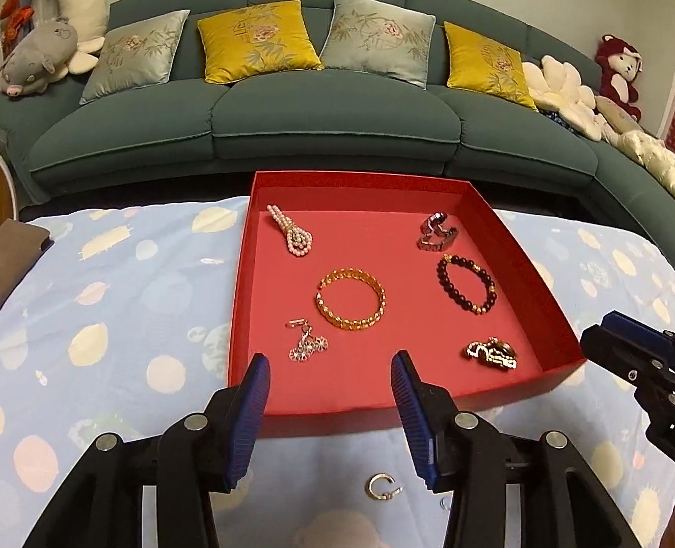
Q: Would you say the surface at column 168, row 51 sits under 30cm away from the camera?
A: nope
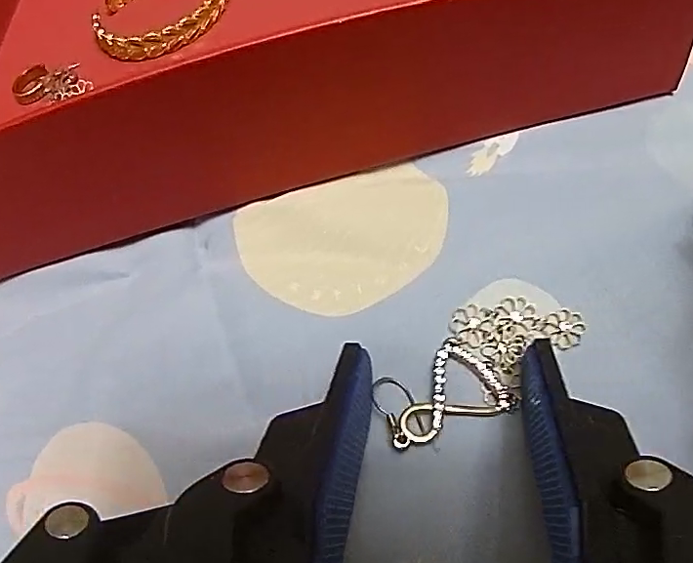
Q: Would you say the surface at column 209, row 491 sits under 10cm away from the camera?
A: yep
